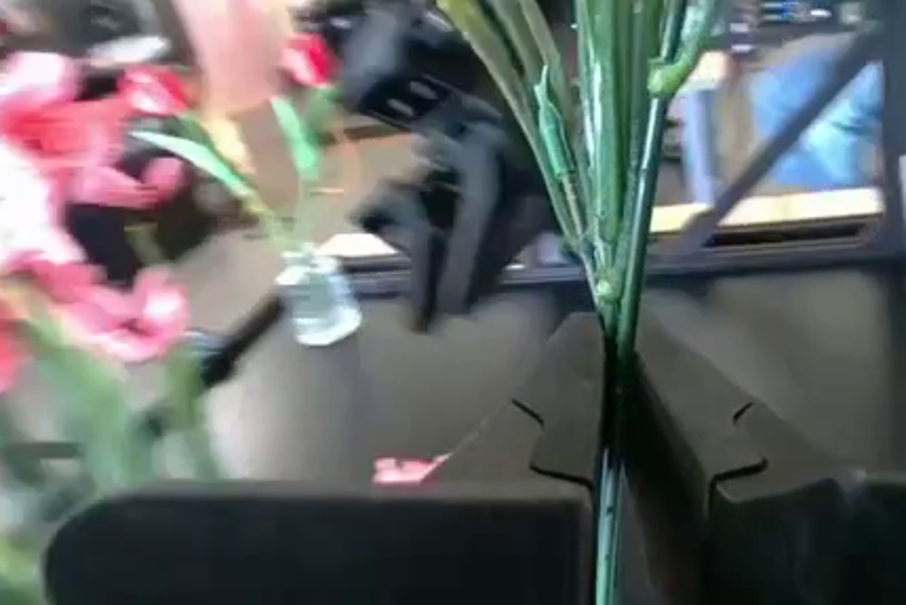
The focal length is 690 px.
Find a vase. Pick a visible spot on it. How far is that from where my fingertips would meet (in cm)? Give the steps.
Where the fingertips would meet: at (613, 350), depth ≈ 11.0 cm
Vase: at (323, 310), depth ≈ 77.2 cm
Ahead = object depth - fingertip depth = 77.2 - 11.0 = 66.2 cm
Right of the fingertips ≈ -26.7 cm
Down from the fingertips ≈ 7.1 cm
Straight-line distance = √(ahead² + right² + down²) = √(66.2² + (-26.7)² + 7.1²) = 71.7 cm
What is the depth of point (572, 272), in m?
0.790
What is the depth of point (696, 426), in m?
0.069
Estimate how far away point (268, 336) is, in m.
0.818
